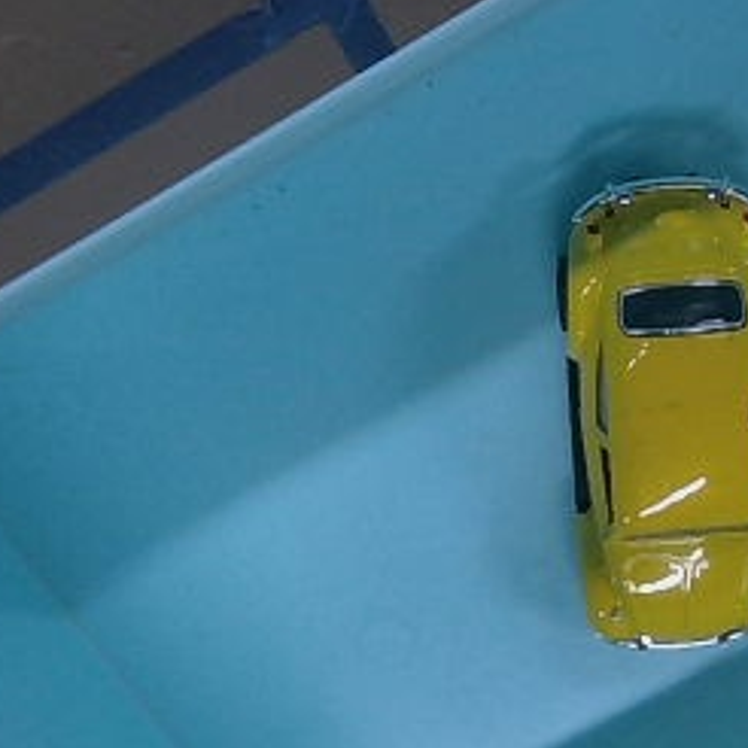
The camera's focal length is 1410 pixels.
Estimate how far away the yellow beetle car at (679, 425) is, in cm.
31.2
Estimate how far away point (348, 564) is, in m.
0.340
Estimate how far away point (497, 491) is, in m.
0.335
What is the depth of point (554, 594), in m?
0.346
